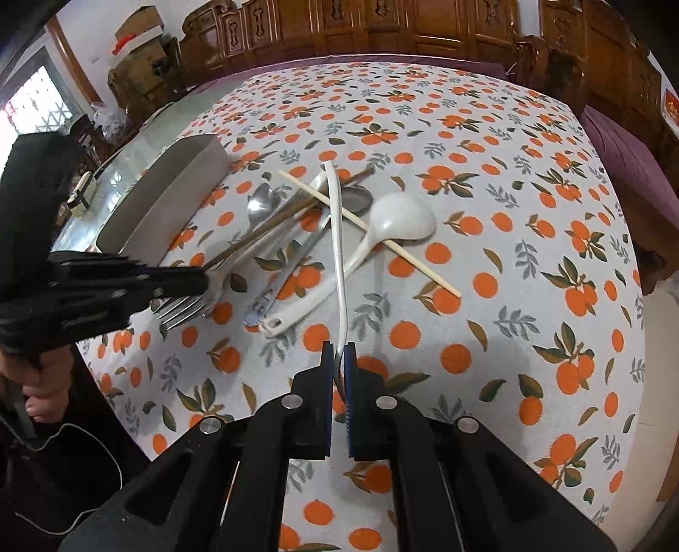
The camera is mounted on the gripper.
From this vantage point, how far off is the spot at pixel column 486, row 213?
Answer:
approx. 204mm
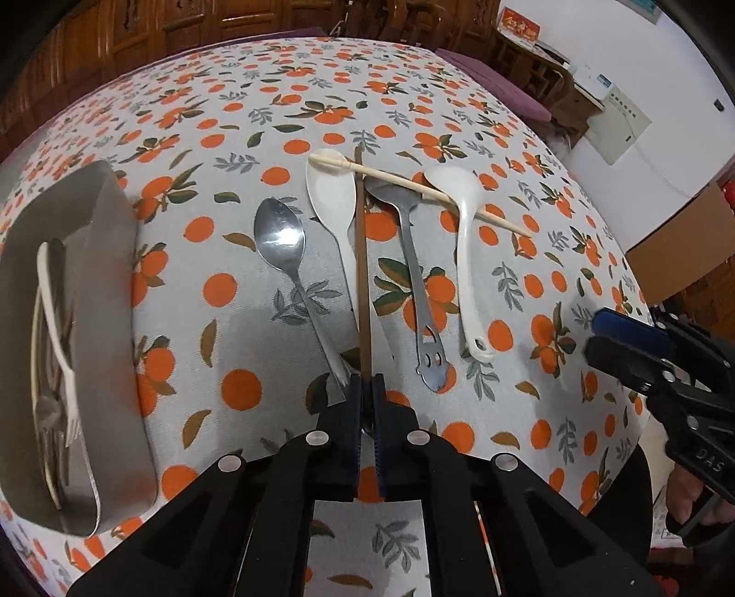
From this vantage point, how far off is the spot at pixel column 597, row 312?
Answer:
approx. 124mm
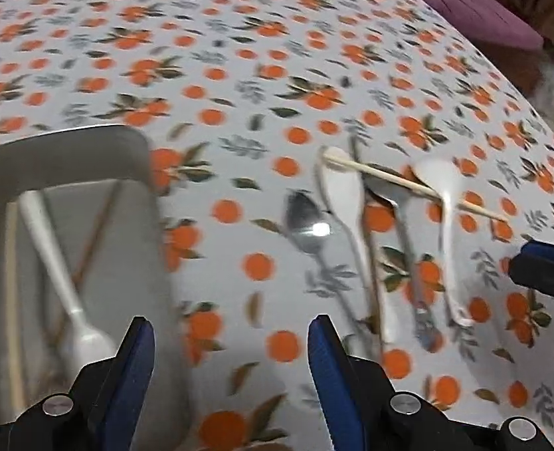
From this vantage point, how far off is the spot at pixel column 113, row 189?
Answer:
approx. 284mm
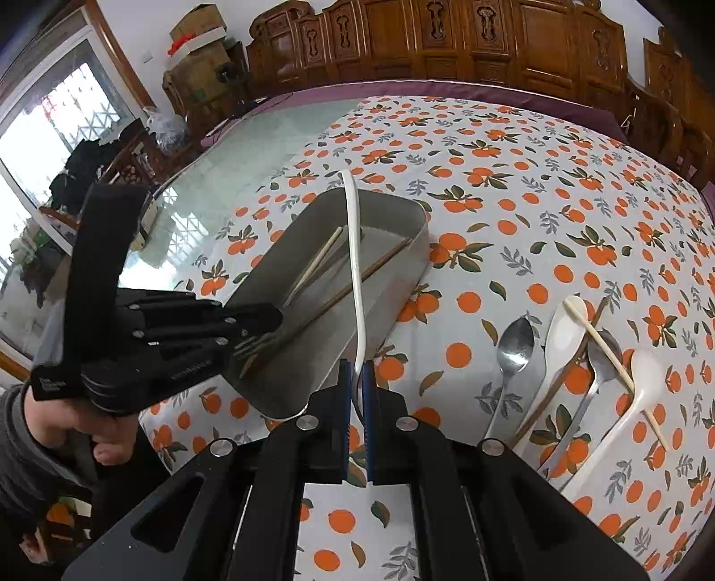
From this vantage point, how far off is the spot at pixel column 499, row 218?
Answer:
approx. 261mm
